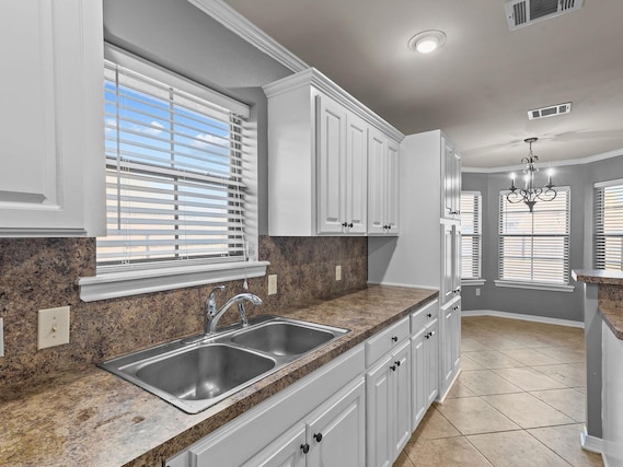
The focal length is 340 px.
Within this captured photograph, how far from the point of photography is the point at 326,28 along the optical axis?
6.37ft

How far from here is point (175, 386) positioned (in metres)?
1.38

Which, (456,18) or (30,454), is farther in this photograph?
(456,18)

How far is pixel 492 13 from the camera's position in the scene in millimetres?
1812

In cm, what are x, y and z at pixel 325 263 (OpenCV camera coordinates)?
(11, 23, 263)

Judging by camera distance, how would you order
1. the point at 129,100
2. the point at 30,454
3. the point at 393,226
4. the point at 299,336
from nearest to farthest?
the point at 30,454
the point at 129,100
the point at 299,336
the point at 393,226

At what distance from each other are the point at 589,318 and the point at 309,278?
183 centimetres

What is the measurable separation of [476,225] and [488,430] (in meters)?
4.00

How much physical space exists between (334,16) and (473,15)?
0.75 meters

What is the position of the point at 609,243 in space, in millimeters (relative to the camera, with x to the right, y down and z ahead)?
(4230, 141, 4756)

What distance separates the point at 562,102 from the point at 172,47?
3.19m

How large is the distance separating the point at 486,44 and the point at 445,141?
0.87 meters

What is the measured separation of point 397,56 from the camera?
2217mm

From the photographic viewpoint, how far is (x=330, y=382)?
1.40 meters

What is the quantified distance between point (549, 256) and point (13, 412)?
254 inches

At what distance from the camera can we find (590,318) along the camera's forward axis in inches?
84.2

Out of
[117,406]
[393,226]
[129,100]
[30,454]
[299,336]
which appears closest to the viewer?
[30,454]

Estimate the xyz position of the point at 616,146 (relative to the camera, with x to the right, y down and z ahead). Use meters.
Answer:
(3.99, -1.14, 4.37)

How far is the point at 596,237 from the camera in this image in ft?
16.2

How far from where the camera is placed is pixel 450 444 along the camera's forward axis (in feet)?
7.60

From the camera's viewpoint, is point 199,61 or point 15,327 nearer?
point 15,327

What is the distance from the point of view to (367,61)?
7.51 feet

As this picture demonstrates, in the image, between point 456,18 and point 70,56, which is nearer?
point 70,56
